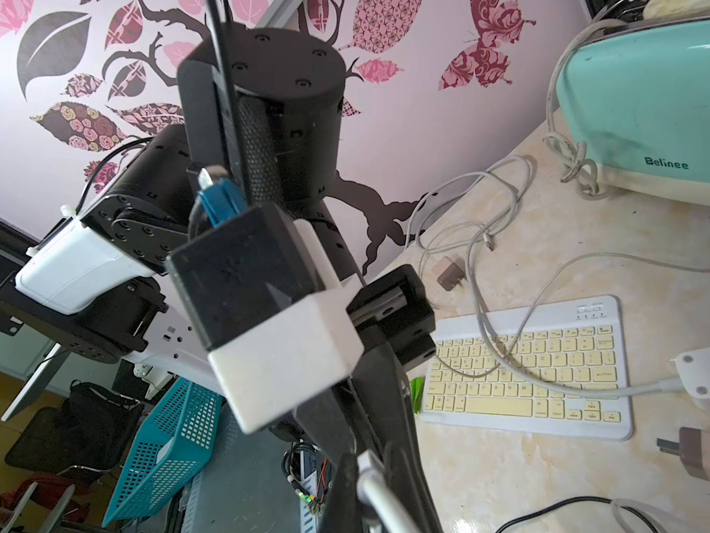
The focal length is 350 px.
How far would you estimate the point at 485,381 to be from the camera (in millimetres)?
452

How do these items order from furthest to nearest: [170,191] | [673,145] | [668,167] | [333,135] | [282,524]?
[282,524], [668,167], [673,145], [170,191], [333,135]

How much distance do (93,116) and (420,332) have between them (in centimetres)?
68.4

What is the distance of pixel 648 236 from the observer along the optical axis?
0.407m

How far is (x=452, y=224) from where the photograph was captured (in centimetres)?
68.5

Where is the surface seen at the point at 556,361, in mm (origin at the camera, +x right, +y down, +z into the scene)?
(236, 103, 401)

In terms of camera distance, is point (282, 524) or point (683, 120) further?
point (282, 524)

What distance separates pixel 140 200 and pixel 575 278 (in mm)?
476

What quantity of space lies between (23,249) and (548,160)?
0.959 metres

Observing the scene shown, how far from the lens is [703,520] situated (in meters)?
0.263

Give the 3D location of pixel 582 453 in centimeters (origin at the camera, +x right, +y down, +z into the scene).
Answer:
(22.7, 17.3, 33.9)

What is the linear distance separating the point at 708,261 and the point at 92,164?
2.923 feet

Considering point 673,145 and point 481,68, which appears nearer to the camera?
point 673,145

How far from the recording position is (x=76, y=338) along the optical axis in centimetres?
35.2

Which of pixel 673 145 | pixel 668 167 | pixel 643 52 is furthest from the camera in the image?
pixel 668 167

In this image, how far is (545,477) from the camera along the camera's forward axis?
35.0 cm

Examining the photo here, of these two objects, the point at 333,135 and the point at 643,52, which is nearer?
the point at 333,135

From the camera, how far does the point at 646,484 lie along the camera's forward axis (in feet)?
0.971

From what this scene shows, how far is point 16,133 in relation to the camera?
59.6 centimetres

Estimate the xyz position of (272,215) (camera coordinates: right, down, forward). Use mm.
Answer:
(-19, -11, 81)

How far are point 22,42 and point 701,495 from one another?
947mm

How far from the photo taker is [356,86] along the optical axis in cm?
63.4

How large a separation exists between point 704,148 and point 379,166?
48.5 cm
